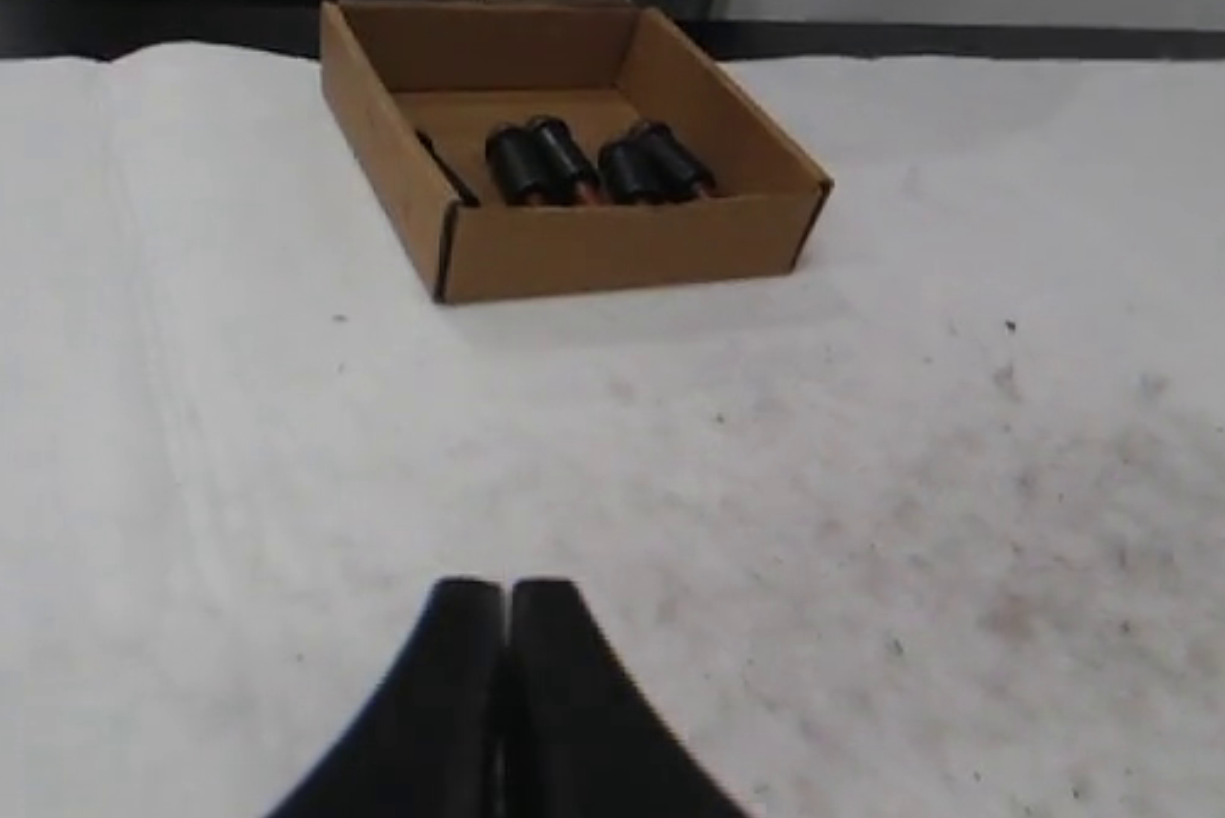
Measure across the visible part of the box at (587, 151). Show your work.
True size ≈ 17.3 cm
Endpoints: (352, 151), (804, 151)
Apparent size = 804 - 352 = 452 px
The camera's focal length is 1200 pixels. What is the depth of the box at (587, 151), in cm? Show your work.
Distance from the camera = focal length · true size / apparent size = 1200 · 17.3 / 452 = 45.9 cm
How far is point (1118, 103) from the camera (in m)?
0.676
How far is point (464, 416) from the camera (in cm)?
36.6
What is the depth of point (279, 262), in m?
0.412
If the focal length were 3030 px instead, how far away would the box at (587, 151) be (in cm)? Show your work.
Distance from the camera = focal length · true size / apparent size = 3030 · 17.3 / 452 = 116.0 cm
